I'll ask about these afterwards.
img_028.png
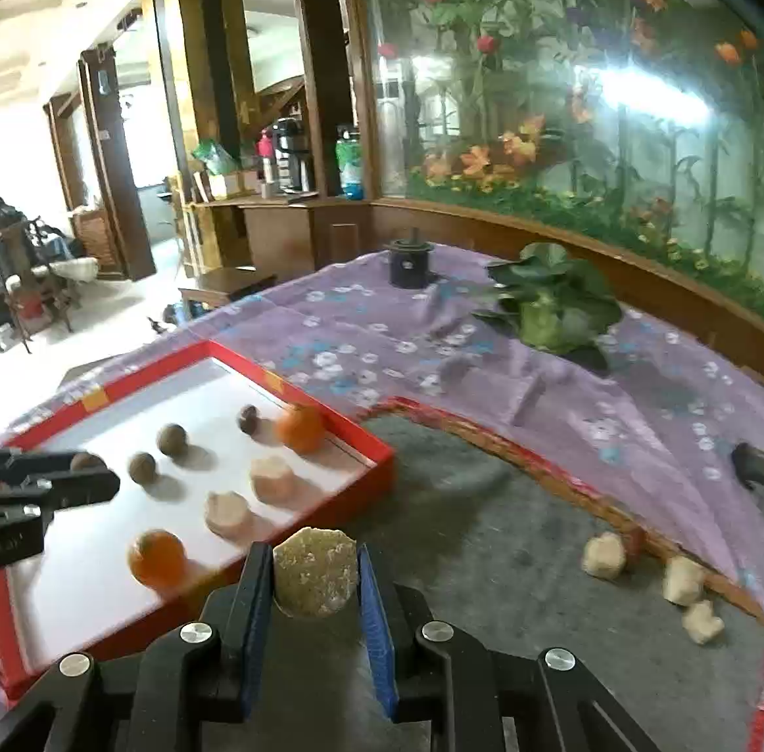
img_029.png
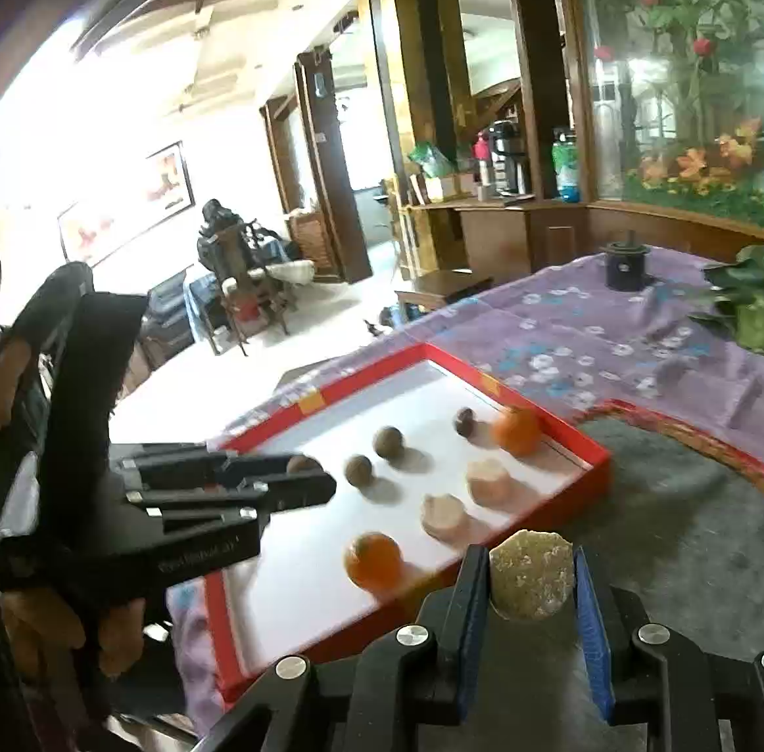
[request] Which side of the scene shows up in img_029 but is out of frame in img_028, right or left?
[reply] left
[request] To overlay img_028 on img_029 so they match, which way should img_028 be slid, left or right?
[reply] right
